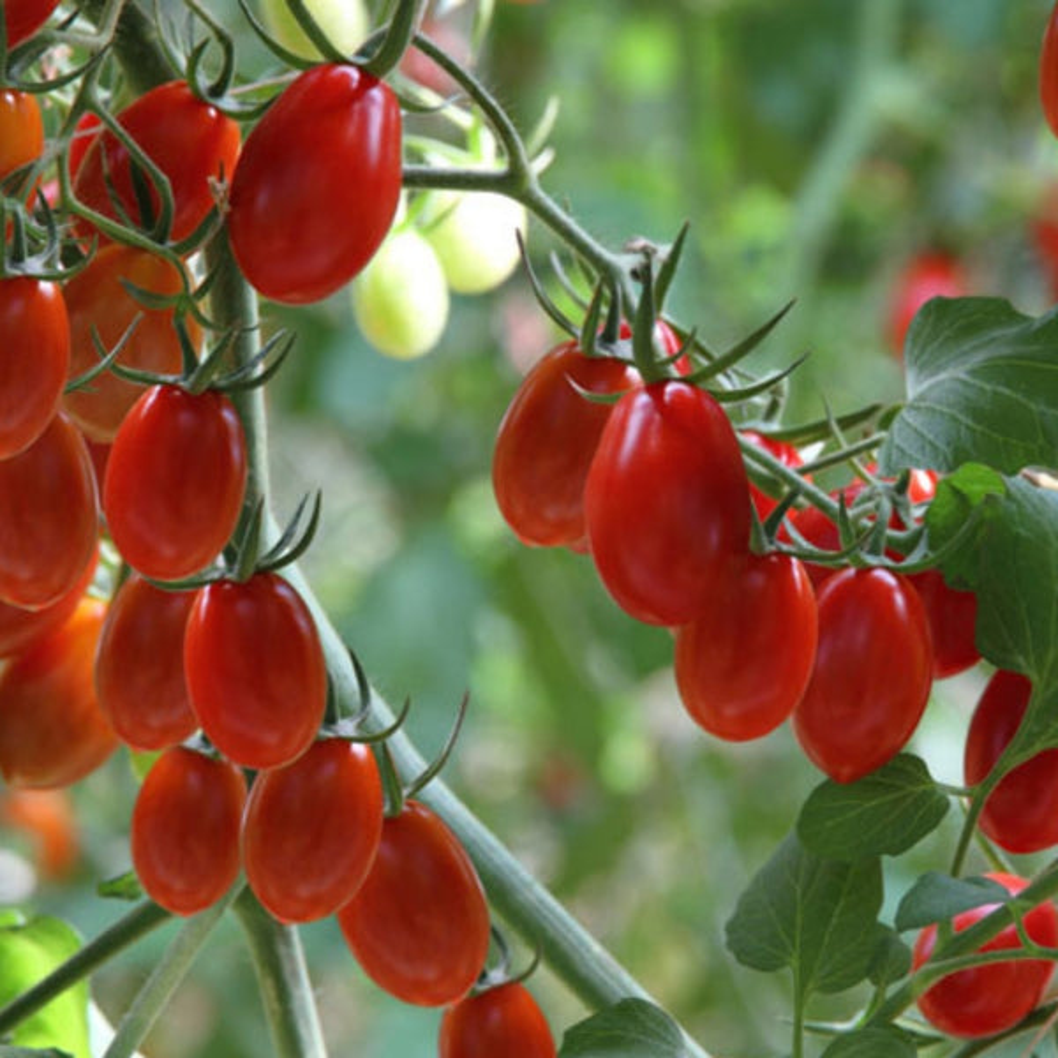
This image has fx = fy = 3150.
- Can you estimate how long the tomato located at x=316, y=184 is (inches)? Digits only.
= 1.5
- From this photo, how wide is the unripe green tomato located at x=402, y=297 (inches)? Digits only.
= 0.8
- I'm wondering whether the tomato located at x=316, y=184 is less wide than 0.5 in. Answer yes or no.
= No.
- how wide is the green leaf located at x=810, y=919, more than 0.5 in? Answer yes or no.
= Yes.
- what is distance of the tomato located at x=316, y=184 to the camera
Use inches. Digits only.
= 19.2
